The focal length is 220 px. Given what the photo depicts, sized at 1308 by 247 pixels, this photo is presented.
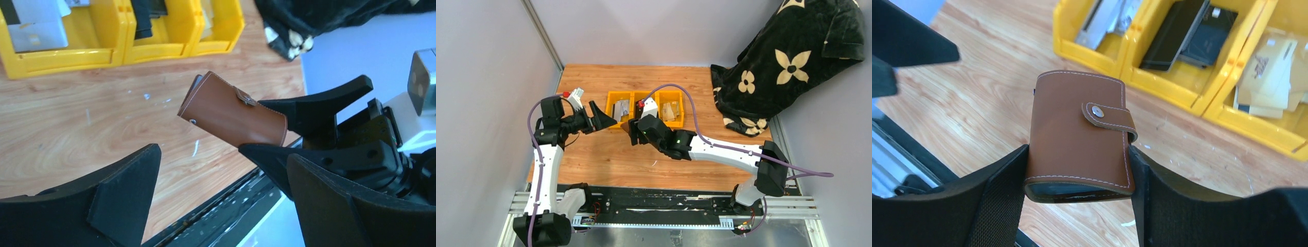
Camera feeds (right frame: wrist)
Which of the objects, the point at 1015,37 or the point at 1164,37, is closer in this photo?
the point at 1164,37

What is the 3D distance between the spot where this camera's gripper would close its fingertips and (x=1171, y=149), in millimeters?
208

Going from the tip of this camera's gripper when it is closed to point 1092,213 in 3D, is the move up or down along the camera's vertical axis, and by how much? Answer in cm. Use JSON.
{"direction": "down", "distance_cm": 11.3}

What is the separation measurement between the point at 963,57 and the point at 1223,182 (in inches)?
19.42

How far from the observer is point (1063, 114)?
13.1 centimetres

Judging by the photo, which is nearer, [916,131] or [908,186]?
[908,186]

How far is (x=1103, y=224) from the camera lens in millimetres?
315

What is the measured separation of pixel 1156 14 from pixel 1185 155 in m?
0.194

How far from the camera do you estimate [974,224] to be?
0.242 ft

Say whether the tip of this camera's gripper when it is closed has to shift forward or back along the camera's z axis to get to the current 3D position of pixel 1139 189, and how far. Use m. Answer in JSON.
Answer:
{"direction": "back", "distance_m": 0.038}

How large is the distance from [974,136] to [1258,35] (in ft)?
1.430

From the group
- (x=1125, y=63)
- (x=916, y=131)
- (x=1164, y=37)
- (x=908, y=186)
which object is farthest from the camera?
(x=916, y=131)

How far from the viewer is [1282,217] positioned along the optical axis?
3.4 centimetres

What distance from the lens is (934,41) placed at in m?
0.164

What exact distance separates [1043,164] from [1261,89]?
1.009ft

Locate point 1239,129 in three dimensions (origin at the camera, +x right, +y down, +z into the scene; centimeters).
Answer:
(18.7, 0.9, 27.1)

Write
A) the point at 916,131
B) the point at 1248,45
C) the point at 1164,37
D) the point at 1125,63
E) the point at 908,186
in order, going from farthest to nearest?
the point at 916,131, the point at 908,186, the point at 1164,37, the point at 1125,63, the point at 1248,45

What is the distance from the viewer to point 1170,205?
0.071m

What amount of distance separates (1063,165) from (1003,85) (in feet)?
1.085

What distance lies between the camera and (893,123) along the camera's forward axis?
0.453 metres

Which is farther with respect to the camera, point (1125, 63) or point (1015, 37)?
point (1015, 37)

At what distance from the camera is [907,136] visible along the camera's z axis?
1.422 feet

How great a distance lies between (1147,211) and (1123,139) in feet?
0.155

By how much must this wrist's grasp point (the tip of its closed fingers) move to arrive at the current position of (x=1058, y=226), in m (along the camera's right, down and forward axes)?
(-0.038, 0.135, 0.179)

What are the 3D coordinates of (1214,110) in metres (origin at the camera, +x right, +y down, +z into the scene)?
(0.157, -0.014, 0.272)

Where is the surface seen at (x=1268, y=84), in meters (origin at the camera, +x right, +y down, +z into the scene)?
(0.235, -0.049, 0.284)

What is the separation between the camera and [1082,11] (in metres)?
0.358
